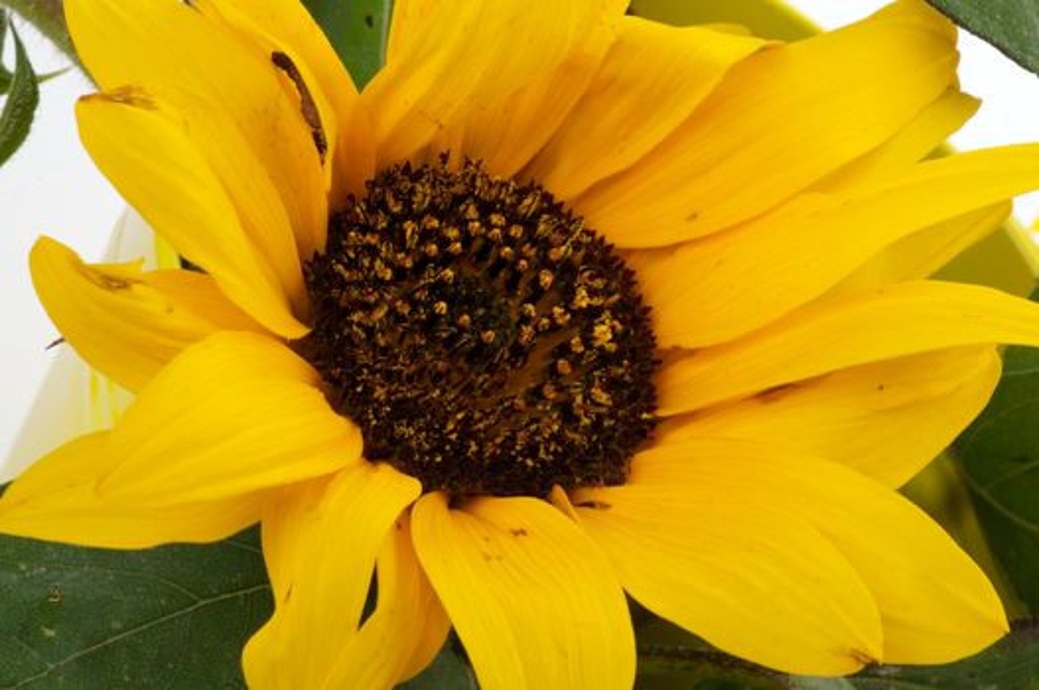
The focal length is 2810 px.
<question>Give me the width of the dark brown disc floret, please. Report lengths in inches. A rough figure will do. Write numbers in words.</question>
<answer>Two inches.</answer>
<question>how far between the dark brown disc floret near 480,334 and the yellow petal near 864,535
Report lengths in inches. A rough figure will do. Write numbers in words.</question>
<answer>Three inches.</answer>
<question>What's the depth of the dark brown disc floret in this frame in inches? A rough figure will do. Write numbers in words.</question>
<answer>Sixteen inches.</answer>
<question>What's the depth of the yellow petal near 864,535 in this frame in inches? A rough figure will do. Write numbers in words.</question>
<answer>Fifteen inches.</answer>
